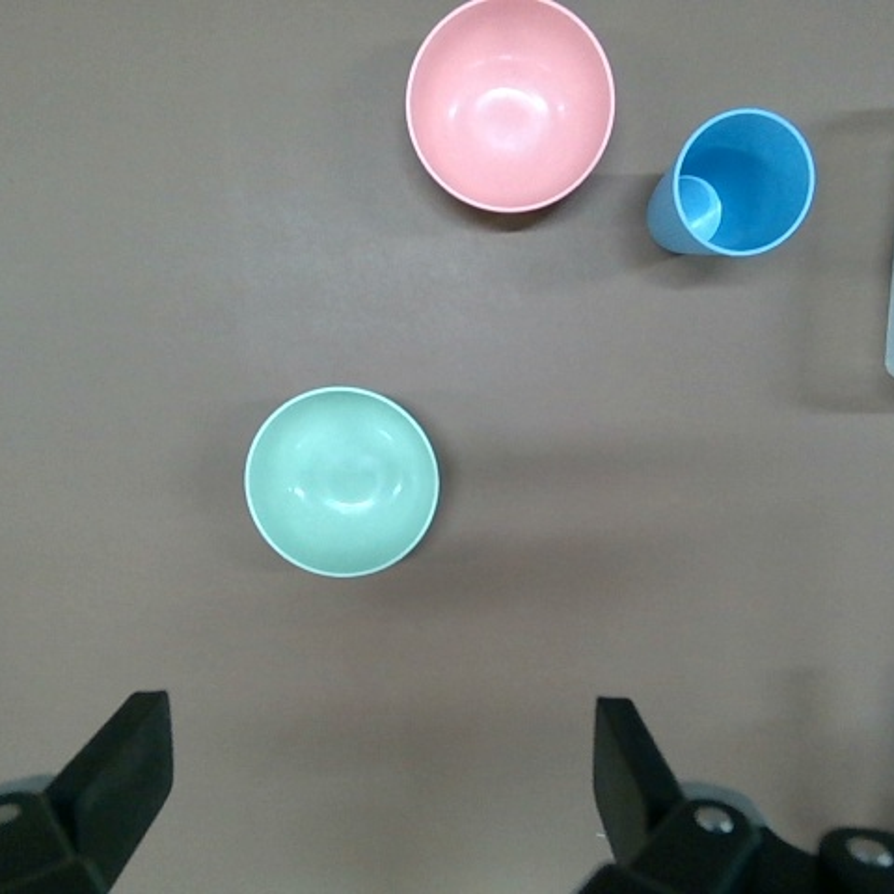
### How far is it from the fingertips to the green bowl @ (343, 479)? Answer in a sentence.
From the end effector fingertips to the green bowl @ (343, 479) it is 39 centimeters.

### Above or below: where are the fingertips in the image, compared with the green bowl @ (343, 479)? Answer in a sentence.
The fingertips appear below the green bowl @ (343, 479) in the image.

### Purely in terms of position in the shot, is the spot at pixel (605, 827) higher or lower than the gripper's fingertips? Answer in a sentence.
In the shot, the spot at pixel (605, 827) appears lower than the gripper's fingertips.

